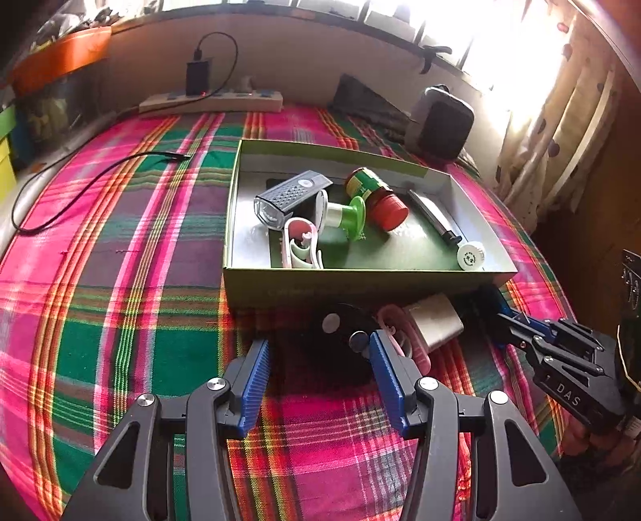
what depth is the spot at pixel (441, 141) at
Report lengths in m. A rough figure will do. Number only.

0.35

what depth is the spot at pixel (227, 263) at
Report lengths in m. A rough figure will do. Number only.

0.11

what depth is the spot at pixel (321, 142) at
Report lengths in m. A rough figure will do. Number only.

0.30

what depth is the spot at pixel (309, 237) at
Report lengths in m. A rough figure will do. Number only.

0.15

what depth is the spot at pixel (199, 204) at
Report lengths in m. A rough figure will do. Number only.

0.18

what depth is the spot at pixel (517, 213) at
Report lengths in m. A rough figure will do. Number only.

0.49

